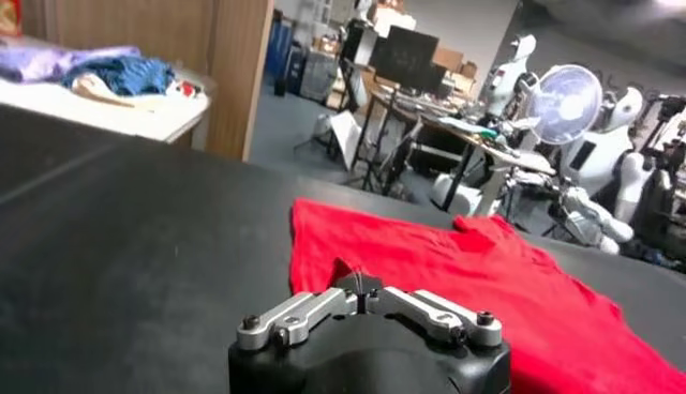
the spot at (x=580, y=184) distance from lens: 193.6 cm
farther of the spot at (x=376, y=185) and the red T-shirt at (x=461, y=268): the spot at (x=376, y=185)
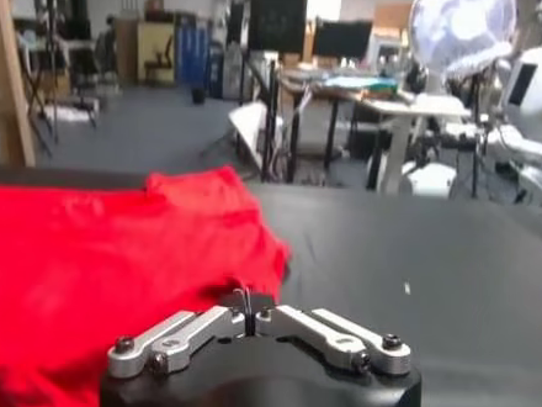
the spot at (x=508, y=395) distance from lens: 30.9 cm
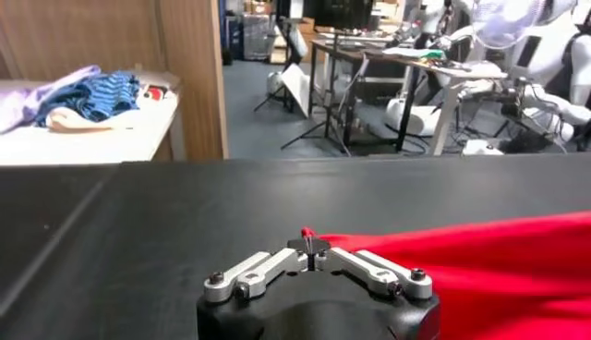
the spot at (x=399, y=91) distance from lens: 391.6 cm
